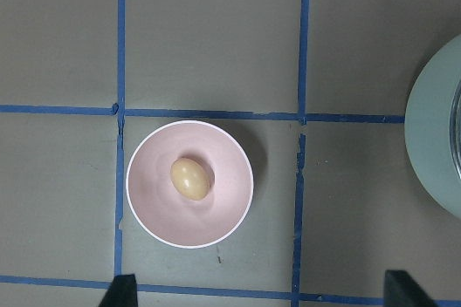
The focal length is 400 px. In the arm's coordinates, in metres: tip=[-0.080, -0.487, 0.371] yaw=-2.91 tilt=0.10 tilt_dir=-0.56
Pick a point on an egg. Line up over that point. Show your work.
Egg: at (189, 177)
Going straight down, the gripper lands at: (255, 172)
Gap right in the picture ≈ -0.081 m
Gap up in the picture ≈ -0.001 m
Picture right, in the arm's axes = (cos(yaw), sin(yaw)) = (cos(-2.91), sin(-2.91)) = (-0.973, -0.230)
Picture up, in the arm's axes = (-sin(yaw), cos(yaw)) = (0.230, -0.973)
Move = gap right * picture right + gap up * picture up = -0.081 * (-0.973, -0.230) + (-0.001) * (0.230, -0.973) = (0.079, 0.020) m
New position = tip + move = (-0.080, -0.487) + (0.079, 0.020) = (-0.001, -0.467) m
Length of the move = sqrt(0.079^2 + 0.020^2) = 0.081 m
Lined up to begin with (within 0.02 m)? 0.081 >= 0.02, so no
